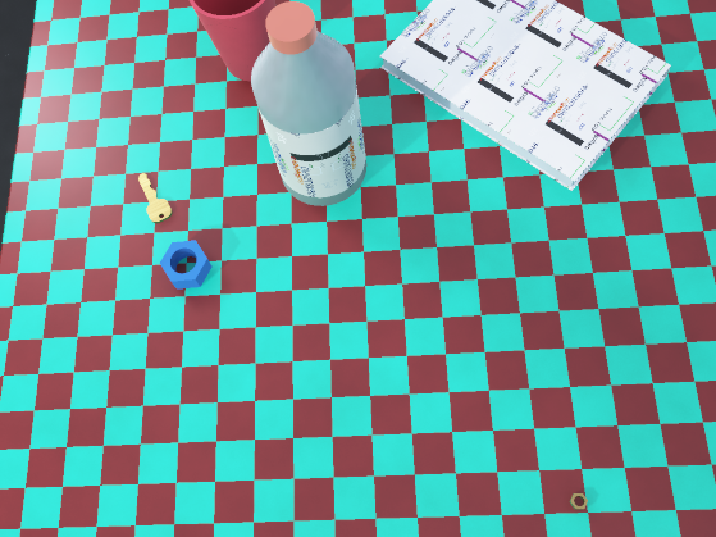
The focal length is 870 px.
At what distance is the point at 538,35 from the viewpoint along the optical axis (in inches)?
27.55

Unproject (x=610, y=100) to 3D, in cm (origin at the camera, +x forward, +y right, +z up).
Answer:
(67.3, 19.3, 12.9)

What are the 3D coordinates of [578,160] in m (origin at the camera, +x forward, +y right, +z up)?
(0.656, 0.164, 0.081)

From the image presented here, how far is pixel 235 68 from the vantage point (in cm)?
70.8

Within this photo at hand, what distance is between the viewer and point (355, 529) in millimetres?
587

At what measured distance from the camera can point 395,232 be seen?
66.4 cm

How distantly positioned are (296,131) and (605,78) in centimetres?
26.4

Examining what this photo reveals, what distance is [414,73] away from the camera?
2.281 ft

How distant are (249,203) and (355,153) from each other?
10.4cm

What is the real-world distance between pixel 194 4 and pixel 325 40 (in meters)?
0.15

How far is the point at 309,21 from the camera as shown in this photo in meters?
0.52

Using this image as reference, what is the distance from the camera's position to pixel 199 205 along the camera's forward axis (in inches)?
26.96

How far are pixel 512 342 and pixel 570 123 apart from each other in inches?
6.94

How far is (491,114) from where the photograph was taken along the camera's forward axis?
2.219 ft

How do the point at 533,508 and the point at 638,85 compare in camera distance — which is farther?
the point at 638,85
